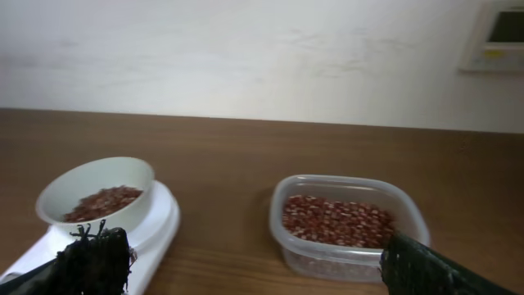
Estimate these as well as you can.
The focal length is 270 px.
* **the scale located at [150, 238] lateral side vs the fingertips:** left
* **end effector tip to the round white bowl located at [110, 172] distance (cm):** 33.5
* **the scale located at [150, 238] approach depth from the fingertips (cm):** 16.5
